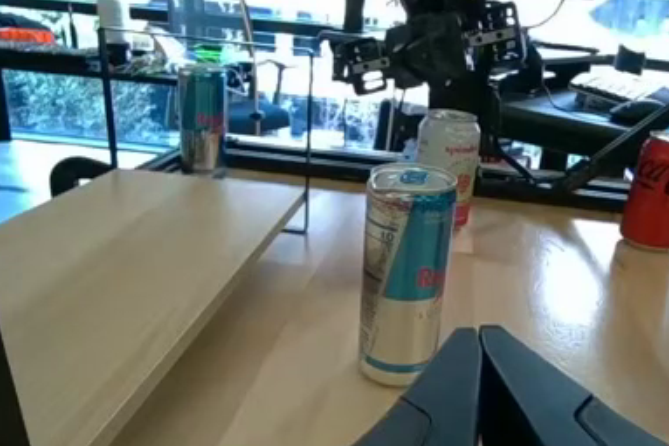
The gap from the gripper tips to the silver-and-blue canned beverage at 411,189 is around 21 cm.
